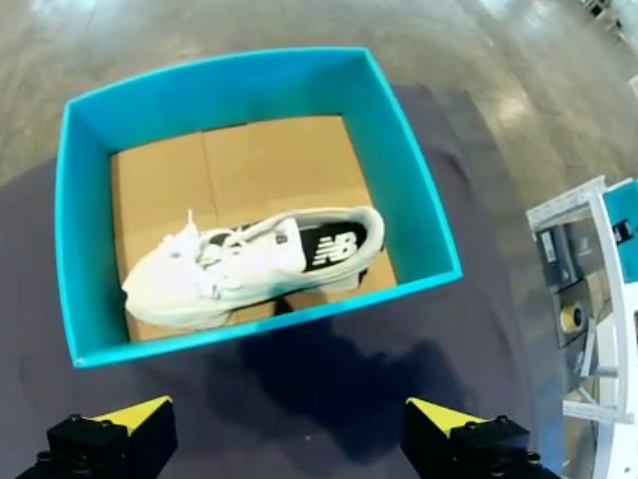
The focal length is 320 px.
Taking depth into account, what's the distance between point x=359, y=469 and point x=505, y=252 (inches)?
16.3 in
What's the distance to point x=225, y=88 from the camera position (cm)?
35.6 cm
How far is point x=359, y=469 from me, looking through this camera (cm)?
34.3 cm
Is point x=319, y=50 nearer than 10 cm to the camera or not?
nope
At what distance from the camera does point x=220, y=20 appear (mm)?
1539 mm
